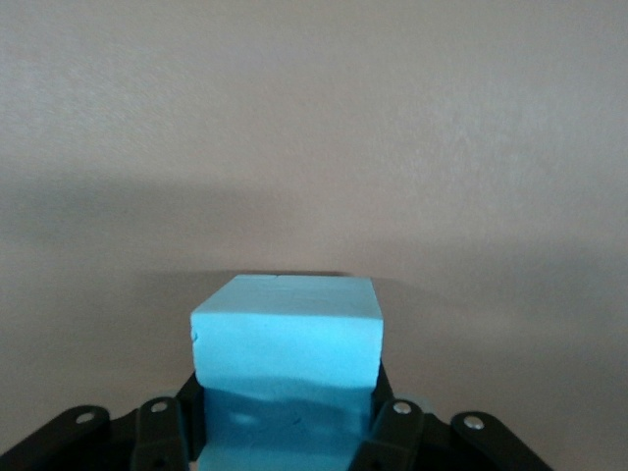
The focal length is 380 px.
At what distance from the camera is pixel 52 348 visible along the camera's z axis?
191mm

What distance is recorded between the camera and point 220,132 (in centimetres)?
17.6

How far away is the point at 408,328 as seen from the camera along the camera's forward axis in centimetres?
19.1

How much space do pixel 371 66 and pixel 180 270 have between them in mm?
132

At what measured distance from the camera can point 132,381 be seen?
0.639ft

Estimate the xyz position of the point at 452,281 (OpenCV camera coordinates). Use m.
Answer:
(0.067, 0.021, 0.188)

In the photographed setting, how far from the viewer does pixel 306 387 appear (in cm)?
11.6

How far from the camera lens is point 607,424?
20.1 centimetres

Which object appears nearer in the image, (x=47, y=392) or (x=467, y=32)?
(x=467, y=32)

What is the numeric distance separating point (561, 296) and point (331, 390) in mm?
141

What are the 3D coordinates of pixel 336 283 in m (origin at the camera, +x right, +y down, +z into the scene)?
(0.008, 0.018, 0.158)

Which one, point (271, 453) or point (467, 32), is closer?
point (271, 453)

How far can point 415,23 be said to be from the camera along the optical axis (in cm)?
16.9

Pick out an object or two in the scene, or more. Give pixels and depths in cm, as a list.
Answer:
- light blue block (286,339): 11.3 cm

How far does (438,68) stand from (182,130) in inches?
4.76

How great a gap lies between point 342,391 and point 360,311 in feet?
0.081

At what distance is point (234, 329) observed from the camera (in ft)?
0.373

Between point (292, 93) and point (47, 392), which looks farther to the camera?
point (47, 392)
